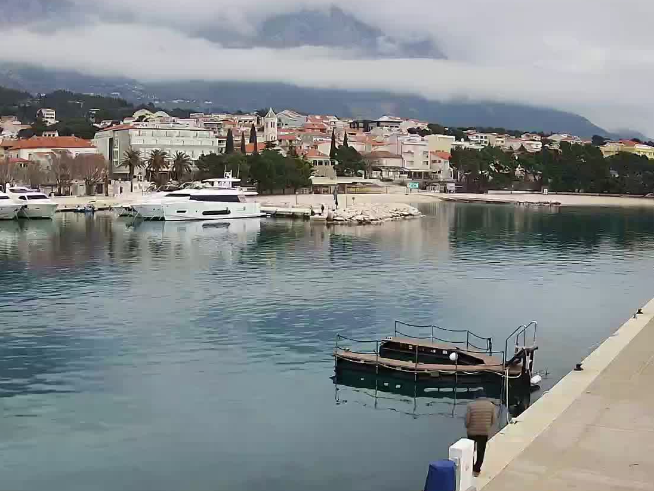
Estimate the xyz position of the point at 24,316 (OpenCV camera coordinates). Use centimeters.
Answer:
(-972, 229, 2984)

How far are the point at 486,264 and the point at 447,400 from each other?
2755cm

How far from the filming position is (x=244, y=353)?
80.7 ft

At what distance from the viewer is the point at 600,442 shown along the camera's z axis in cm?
1385

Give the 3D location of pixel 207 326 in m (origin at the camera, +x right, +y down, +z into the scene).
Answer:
(-3.69, 2.49, 28.71)

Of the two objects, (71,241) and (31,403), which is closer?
(31,403)

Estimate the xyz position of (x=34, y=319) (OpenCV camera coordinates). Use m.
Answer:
(-9.24, 2.33, 29.33)

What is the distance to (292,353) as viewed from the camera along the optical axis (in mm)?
24590

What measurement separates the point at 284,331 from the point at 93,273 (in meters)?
16.7

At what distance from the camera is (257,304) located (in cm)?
3290

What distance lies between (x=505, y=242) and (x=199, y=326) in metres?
35.8

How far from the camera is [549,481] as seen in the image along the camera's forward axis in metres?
12.0

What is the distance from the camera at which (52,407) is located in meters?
18.9

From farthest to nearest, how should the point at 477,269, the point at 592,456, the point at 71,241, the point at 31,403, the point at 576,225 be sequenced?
the point at 576,225, the point at 71,241, the point at 477,269, the point at 31,403, the point at 592,456

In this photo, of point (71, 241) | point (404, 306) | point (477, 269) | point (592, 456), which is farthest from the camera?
point (71, 241)

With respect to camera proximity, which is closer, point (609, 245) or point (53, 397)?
point (53, 397)

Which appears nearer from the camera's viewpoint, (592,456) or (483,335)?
(592,456)

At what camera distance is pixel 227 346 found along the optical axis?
25.6m

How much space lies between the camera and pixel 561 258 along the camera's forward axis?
165 ft

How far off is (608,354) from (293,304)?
47.1 ft

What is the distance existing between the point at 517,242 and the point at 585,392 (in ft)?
148

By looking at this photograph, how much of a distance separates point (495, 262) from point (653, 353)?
2742cm

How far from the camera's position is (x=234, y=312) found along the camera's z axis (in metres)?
31.4
